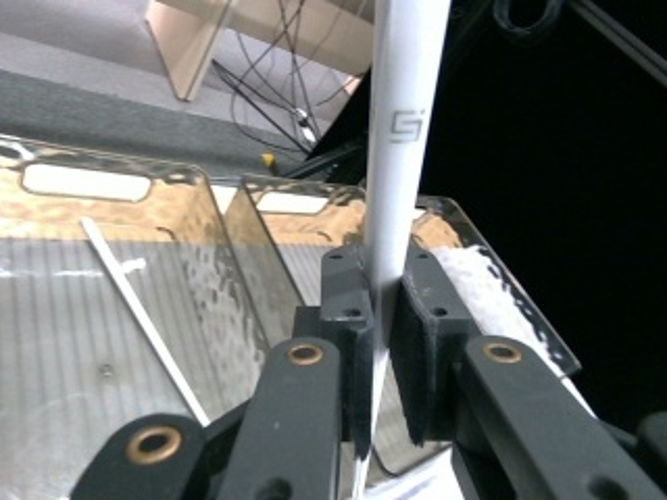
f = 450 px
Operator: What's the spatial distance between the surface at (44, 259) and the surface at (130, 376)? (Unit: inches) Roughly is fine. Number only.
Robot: 4
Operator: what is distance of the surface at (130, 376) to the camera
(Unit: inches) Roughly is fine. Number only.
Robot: 12
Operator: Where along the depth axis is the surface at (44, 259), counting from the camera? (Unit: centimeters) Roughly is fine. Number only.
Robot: 32
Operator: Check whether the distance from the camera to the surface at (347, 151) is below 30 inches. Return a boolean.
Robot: false
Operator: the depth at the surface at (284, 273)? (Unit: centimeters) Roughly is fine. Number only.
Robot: 34
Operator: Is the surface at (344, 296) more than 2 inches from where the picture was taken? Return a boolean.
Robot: true
